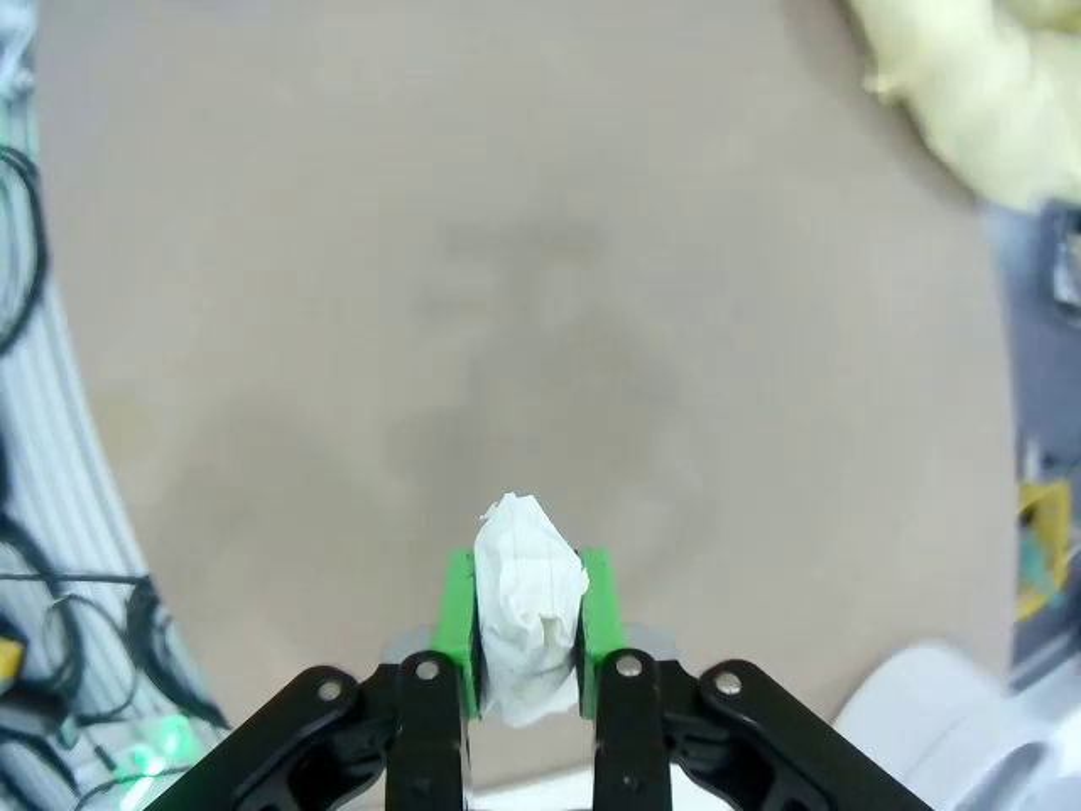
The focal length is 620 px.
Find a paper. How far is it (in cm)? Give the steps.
Location: (531, 575)
Edge pixels: (479, 611), (580, 606)
Apparent size = sqrt((580 - 479)^2 + (611 - 606)^2) = 101 px
Physical size: about 2.1 cm
Distance = focal length * physical size / apparent size = 620 * 2.1 / 101 = 12.9 cm
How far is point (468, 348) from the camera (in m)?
0.318
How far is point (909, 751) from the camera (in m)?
0.298
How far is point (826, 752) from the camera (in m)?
0.078
